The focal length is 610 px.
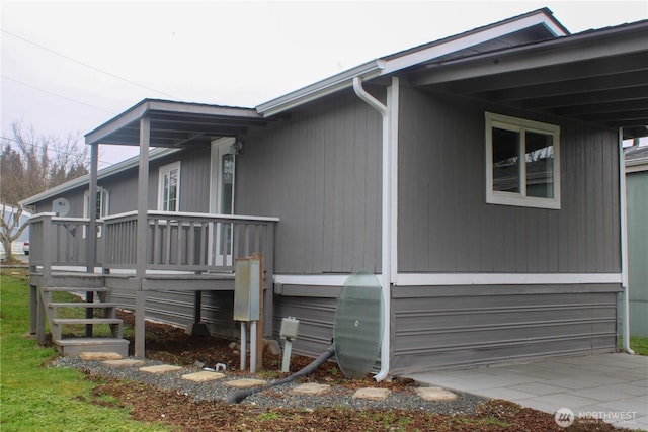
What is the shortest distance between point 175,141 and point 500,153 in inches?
209

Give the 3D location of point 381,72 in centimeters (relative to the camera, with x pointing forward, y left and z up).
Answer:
(591, -56, 140)

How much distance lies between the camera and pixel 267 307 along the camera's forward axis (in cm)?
767

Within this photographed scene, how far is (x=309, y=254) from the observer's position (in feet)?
23.8

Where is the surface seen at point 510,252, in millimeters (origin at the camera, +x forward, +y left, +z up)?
(7117, -2188, -427)

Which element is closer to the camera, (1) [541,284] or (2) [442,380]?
(2) [442,380]

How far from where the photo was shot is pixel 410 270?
20.3 feet

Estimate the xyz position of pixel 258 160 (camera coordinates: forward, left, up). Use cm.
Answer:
(852, 92, 78)

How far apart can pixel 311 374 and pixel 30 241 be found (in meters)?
5.85

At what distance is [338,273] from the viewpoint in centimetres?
681

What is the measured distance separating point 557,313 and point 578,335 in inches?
22.0

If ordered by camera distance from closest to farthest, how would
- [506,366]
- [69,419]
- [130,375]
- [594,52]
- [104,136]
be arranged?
[69,419] < [594,52] < [130,375] < [506,366] < [104,136]

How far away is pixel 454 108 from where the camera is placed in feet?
22.1

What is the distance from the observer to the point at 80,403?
452 centimetres

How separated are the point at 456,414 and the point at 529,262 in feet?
10.6

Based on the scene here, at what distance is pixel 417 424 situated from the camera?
4195 millimetres

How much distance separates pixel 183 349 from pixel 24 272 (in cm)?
1180

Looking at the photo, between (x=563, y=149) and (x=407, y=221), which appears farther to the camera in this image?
(x=563, y=149)

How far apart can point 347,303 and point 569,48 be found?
3.18 meters

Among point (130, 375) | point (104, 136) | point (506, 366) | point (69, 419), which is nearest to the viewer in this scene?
point (69, 419)

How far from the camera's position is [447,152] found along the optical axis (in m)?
6.63

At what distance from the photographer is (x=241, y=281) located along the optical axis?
6680 mm

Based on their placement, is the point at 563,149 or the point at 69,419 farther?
the point at 563,149
